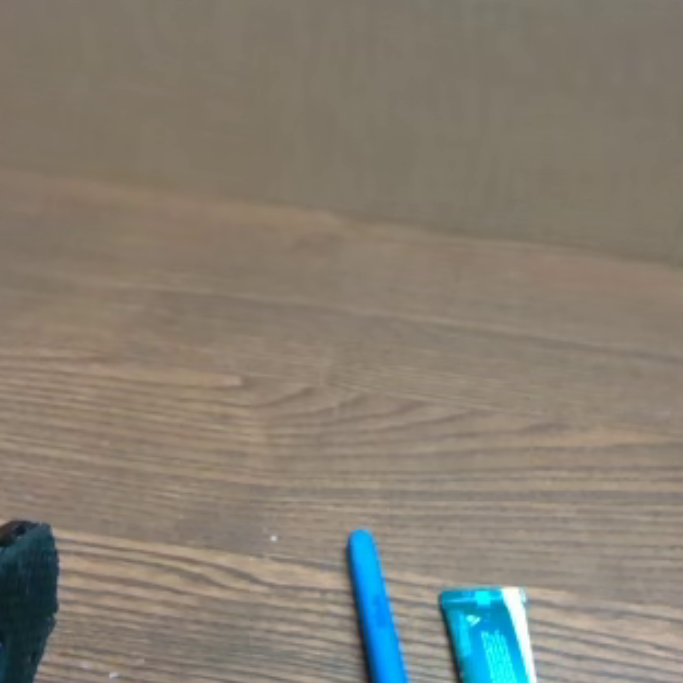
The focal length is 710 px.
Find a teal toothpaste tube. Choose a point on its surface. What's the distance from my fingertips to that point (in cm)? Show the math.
Where the fingertips would meet: at (385, 564), depth ≈ 9.5 cm
Teal toothpaste tube: at (484, 614), depth ≈ 27.6 cm
Forward = object depth - fingertip depth = 27.6 - 9.5 = 18.1 cm
Right of the fingertips ≈ 3.7 cm
Down from the fingertips ≈ 8.3 cm
Distance = √(forward² + right² + down²) = √(18.1² + 3.7² + 8.3²) = 20.3 cm
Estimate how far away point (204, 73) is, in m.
0.557
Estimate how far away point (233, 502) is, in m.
0.320
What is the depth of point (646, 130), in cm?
56.3
